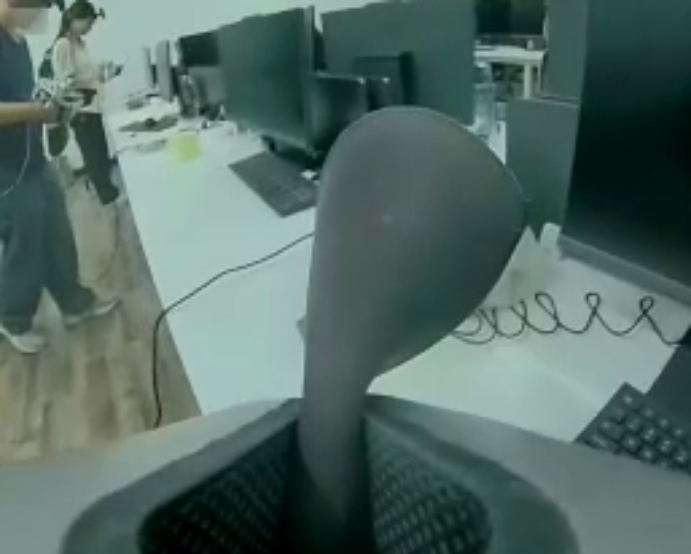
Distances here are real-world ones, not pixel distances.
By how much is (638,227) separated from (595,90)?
0.150 metres

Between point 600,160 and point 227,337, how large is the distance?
53.2 centimetres

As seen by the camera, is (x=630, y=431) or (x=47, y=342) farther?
(x=47, y=342)

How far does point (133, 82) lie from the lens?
3552 millimetres

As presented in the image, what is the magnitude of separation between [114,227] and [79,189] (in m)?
1.165

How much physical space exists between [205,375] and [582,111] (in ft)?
1.819

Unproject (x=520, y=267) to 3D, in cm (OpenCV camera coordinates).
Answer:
(24.2, -0.8, 54.4)

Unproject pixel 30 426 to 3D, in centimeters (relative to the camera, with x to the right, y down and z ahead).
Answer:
(-119.0, 62.4, 133.3)

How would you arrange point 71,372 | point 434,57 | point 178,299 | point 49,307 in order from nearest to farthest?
point 178,299, point 434,57, point 71,372, point 49,307

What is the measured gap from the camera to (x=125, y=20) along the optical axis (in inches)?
128.41

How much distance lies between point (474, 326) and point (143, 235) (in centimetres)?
74.7

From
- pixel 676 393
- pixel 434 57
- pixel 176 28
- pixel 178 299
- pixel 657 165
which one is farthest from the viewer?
pixel 176 28

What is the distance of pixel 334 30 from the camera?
1056 millimetres

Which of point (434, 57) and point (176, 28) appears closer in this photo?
point (434, 57)

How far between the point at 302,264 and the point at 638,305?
21.26 inches

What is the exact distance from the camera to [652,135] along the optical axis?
323 mm

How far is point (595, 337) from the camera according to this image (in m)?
0.493

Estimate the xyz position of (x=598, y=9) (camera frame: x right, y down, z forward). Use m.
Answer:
(0.258, -0.255, 0.311)

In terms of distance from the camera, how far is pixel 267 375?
0.521 m

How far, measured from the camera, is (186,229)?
2.921ft

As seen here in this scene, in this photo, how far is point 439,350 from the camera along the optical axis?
52.4 cm

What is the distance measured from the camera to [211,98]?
2033 millimetres
